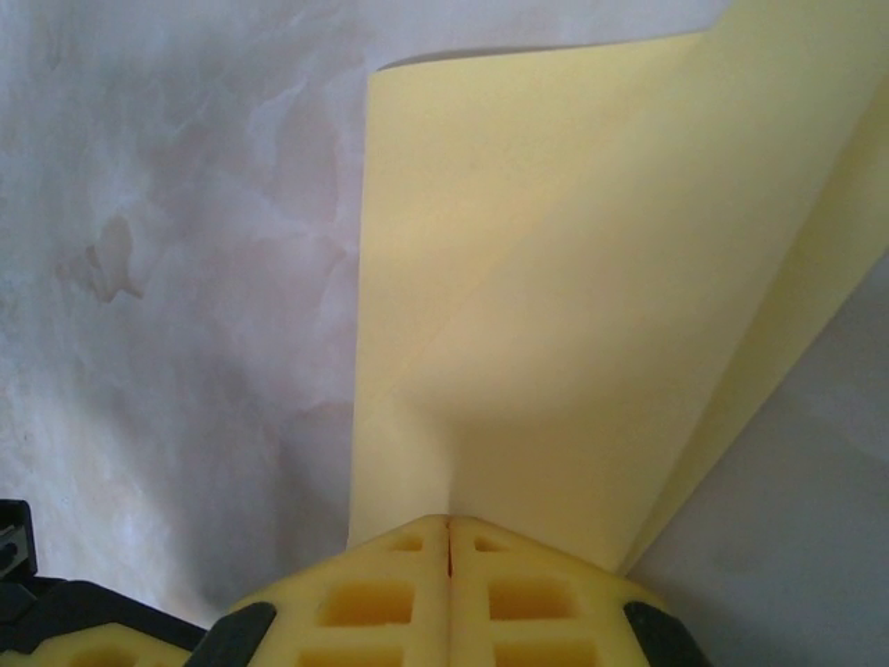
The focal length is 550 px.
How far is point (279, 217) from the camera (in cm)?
11.7
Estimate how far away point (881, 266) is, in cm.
5.4
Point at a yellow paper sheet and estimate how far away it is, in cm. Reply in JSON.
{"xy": [603, 229], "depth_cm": 7.2}
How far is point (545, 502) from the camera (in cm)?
8.1
